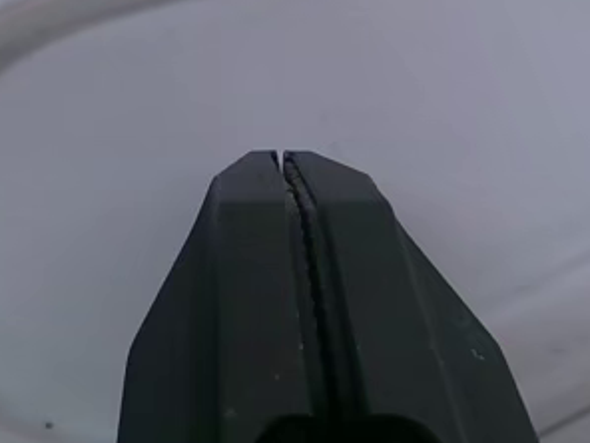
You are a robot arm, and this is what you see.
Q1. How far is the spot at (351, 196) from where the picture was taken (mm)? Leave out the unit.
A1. 79

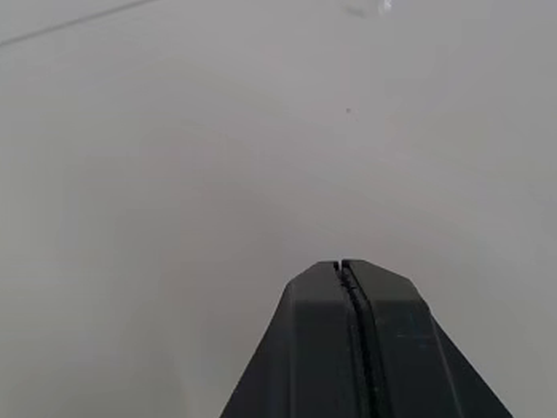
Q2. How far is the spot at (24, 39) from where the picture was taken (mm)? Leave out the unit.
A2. 218

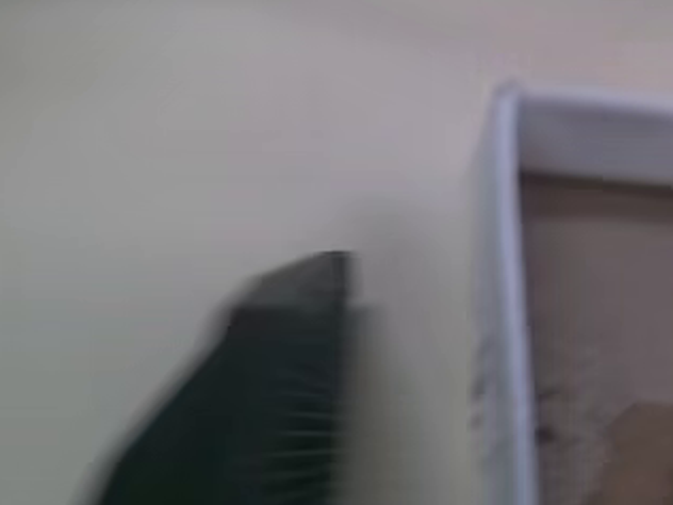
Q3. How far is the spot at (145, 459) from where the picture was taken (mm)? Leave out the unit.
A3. 72

